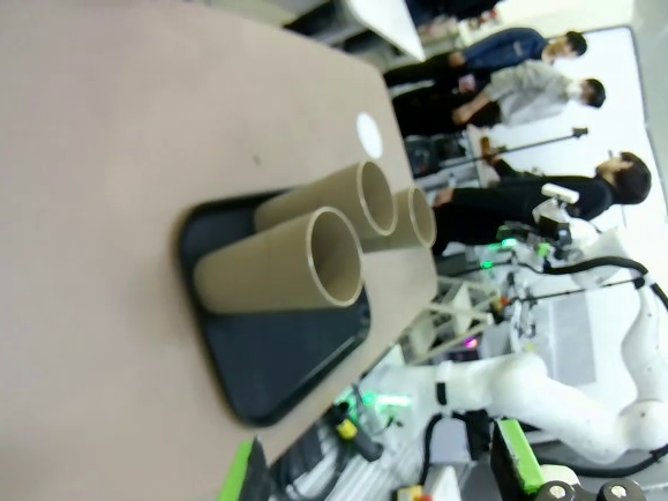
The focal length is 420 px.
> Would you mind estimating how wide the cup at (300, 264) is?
Something like 76 mm.
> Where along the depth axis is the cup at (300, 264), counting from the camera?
Somewhere near 331 mm.
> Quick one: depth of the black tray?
The black tray sits about 497 mm away.
